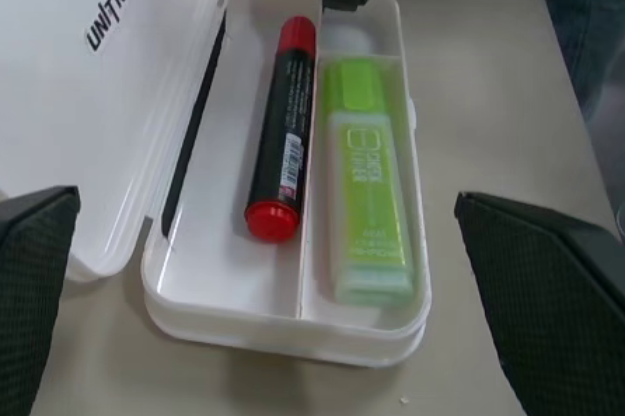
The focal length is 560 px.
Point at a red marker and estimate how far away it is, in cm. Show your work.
Position in the image: (280, 129)
Opposite edges: (262, 125), (308, 134)
Apparent span = √((308 - 262)² + (134 - 125)²) = 47 px
Actual span ≈ 1.8 cm
Distance = focal length · actual span / apparent span = 560 · 1.8 / 47 = 21.4 cm
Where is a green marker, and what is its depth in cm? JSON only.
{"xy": [366, 170], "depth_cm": 20.0}
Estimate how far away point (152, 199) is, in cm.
19.5
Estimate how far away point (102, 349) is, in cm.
16.9
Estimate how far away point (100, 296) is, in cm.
18.2
